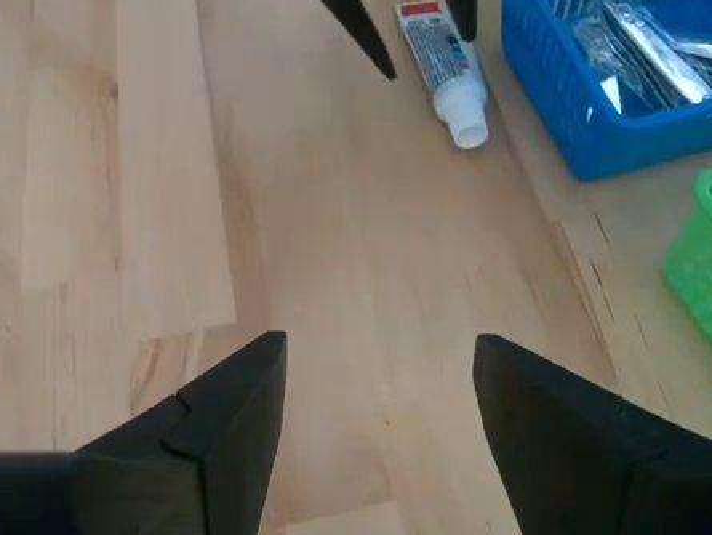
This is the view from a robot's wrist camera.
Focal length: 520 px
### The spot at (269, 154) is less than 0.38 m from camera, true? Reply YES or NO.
YES

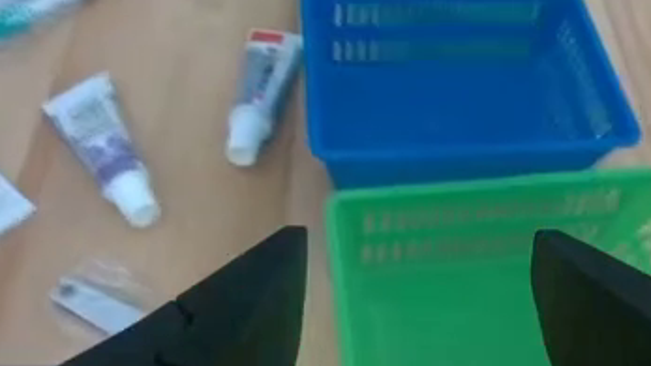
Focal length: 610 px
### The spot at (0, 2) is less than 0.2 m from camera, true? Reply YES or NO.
NO

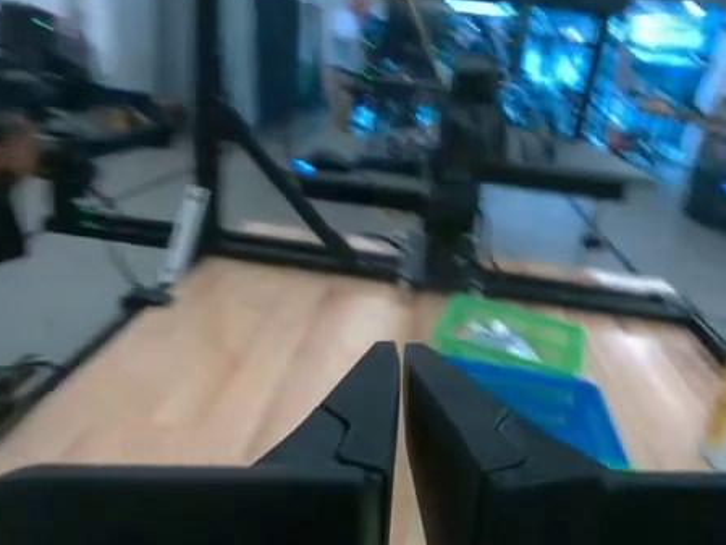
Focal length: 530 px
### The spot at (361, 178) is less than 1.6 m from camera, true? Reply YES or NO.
YES

